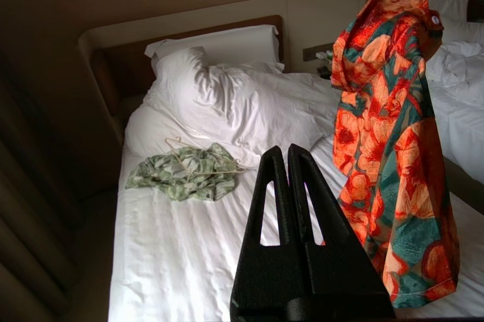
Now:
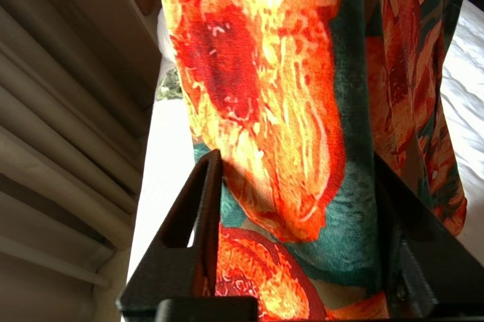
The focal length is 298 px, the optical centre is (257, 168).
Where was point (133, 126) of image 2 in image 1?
[70, 216]
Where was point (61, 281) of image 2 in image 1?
out of view
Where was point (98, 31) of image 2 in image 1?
[49, 123]
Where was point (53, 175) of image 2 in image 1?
out of view
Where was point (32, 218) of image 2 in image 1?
out of view
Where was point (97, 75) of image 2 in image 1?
[42, 164]
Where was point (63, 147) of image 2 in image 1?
[5, 232]
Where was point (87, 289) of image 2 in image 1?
out of view
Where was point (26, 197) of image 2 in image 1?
out of view
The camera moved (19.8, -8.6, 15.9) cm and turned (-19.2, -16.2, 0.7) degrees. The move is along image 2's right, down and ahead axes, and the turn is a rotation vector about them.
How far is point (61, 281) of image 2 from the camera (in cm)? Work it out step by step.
In image 1: out of view, so can't triangulate
Depth ≈ 120.4 cm
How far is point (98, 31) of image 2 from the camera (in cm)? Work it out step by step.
In image 1: (49, 123)
Lens distortion: small
Corrected for the turn = (49, 123) rotated by (19.2, 16.2, -0.7) degrees = (141, 28)
Parallax in x = 141 - 98 = 43 px
Pixels from centre = 141 - 257 = -116 px
Depth = (focal length × move right - pixels from centre × move ahead) / parallax = (298 × 19.8 - (-116) × 15.9) / 43 = (5900.4 - (-1844.4)) / 43 = 7744.8 / 43 = 180.1 cm
